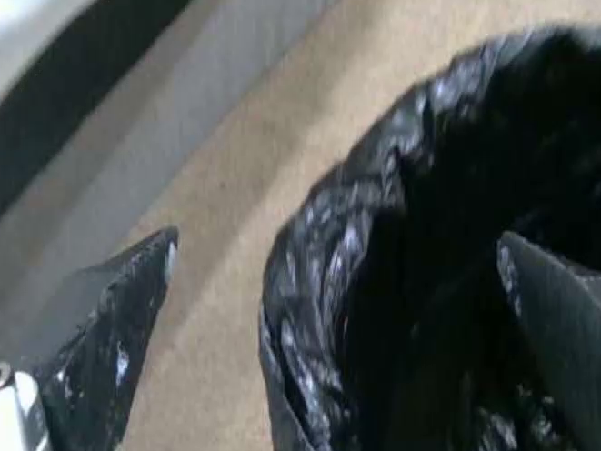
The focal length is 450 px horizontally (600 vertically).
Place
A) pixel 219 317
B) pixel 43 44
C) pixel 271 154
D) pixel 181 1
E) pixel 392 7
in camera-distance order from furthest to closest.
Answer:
pixel 392 7, pixel 271 154, pixel 219 317, pixel 181 1, pixel 43 44

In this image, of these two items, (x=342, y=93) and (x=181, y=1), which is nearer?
(x=181, y=1)

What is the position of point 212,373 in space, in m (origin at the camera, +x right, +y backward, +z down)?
(-0.087, -0.433, 0.109)

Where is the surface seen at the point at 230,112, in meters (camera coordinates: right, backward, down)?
(-0.091, -0.582, -0.110)

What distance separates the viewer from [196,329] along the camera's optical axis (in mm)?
455

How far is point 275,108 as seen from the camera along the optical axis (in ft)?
1.924

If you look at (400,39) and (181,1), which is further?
(400,39)

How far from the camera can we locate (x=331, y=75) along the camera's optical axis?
1.997 ft

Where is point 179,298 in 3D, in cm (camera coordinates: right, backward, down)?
(-12.8, -47.1, 5.8)

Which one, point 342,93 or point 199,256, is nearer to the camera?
point 199,256

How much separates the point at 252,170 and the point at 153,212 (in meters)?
0.122

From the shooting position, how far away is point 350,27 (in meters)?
0.653

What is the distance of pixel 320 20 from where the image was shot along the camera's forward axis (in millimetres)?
643

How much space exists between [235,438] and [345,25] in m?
0.462

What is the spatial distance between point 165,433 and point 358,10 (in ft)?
1.681

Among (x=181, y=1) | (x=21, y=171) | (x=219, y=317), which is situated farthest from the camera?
(x=219, y=317)

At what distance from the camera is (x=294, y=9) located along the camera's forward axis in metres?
0.545

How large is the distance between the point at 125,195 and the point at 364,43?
0.370 metres

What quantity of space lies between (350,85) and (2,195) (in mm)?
431

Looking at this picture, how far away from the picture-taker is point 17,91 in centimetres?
23.6

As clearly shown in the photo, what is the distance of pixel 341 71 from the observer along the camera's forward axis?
613 mm

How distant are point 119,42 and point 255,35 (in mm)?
228

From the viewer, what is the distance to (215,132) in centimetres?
56.9
